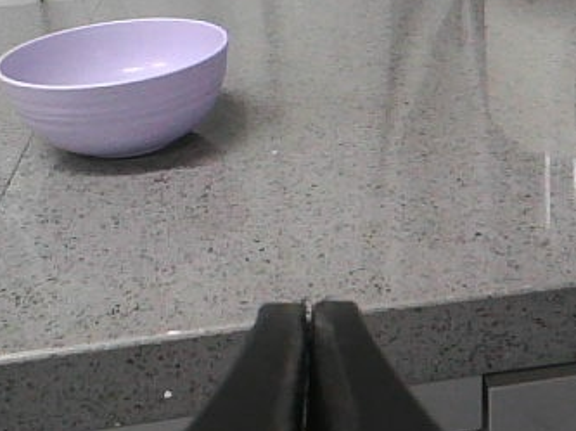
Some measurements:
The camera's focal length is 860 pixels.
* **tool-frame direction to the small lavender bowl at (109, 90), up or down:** down
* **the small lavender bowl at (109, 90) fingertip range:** 34.6 centimeters
